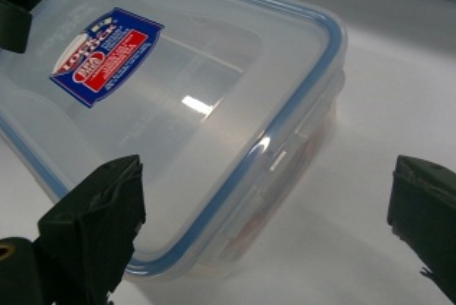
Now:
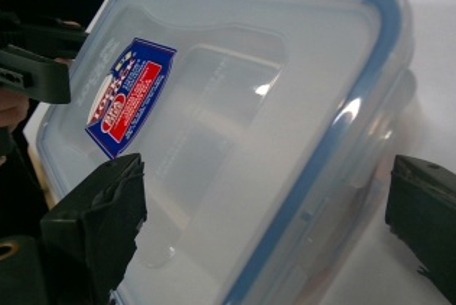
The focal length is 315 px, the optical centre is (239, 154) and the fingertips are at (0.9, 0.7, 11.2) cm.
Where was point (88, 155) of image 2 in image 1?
[54, 101]
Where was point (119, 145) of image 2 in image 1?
[96, 94]
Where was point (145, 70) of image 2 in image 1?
[128, 36]
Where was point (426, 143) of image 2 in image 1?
[335, 137]
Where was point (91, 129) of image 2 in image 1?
[59, 78]
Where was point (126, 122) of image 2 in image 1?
[105, 75]
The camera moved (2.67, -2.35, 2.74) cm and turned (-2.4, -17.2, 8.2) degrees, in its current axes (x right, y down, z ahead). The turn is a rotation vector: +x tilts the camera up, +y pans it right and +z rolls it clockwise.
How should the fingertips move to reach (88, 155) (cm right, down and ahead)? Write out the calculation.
Match in image 1: (54, 101)
Lens distortion: small
Corrected for the turn = (54, 101) rotated by (2.4, 17.2, -8.2) degrees = (158, 112)
Disparity in x = 158 - 88 = 70 px
Pixels from centre = 158 - 239 = -81 px
Depth = (focal length · move right - pixels from centre · move ahead) / disparity = (315 · 2.67 - (-81) · 2.74) / 70 = (841.05 - (-221.94)) / 70 = 1062.99 / 70 = 15.2 cm
Right of the camera = (x - centre x) · depth / focal length = (88 - 239) · 15.2 / 315 = -7.3 cm
Down from the camera = (y - centre y) · depth / focal length = (155 - 154) · 15.2 / 315 = 0.0 cm
Offset = (right, down, depth) - fingertips = (-7.3, 0.0, 15.2) - (0.9, 0.7, 11.2) = (-8.2, -0.7, 4.0) cm
Would closing now pinch that exact spot? no
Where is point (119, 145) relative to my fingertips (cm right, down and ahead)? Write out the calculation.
Match in image 1: (96, 94)
Lens distortion: small
Corrected for the turn = (96, 94) rotated by (2.4, 17.2, -8.2) degrees = (191, 99)
Disparity in x = 191 - 119 = 72 px
Pixels from centre = 191 - 239 = -48 px
Depth = (focal length · move right - pixels from centre · move ahead) / disparity = (315 · 2.67 - (-48) · 2.74) / 72 = (841.05 - (-131.52)) / 72 = 972.57 / 72 = 13.5 cm
Right of the camera = (x - centre x) · depth / focal length = (119 - 239) · 13.5 / 315 = -5.1 cm
Down from the camera = (y - centre y) · depth / focal length = (145 - 154) · 13.5 / 315 = -0.4 cm
Offset = (right, down, depth) - fingertips = (-5.1, -0.4, 13.5) - (0.9, 0.7, 11.2) = (-6.0, -1.1, 2.3) cm
Would closing now pinch that exact spot? no
